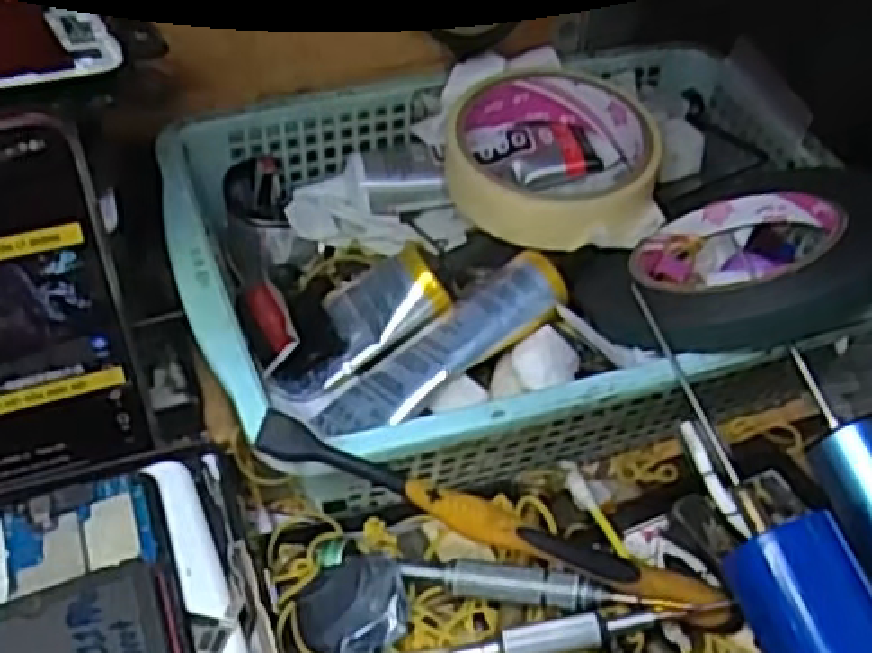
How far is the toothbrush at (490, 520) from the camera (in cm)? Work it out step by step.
Edges: (260, 429), (729, 617)
Actual span across the view ≈ 15.8 cm
Span in pixels = √((729 − 260)² + (617 − 429)²) = 505 px
Focal length ≈ 1050 px
Distance from the camera = focal length × actual span ÷ span in pixels = 1050 × 15.8 ÷ 505 = 32.9 cm
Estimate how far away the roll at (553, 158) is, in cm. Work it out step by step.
Edges: (443, 158), (662, 158)
Actual span across the view ≈ 9.2 cm
Span in pixels = 662 − 443 = 219 px
Distance from the camera = focal length × actual span ÷ span in pixels = 1050 × 9.2 ÷ 219 = 44.1 cm
